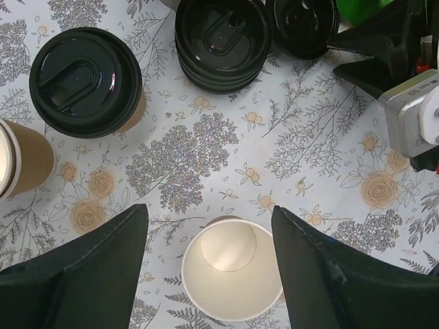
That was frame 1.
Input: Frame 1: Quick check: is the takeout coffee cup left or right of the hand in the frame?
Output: left
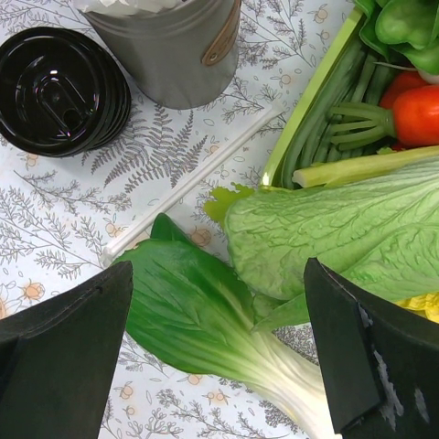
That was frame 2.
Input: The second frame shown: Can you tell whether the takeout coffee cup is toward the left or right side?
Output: left
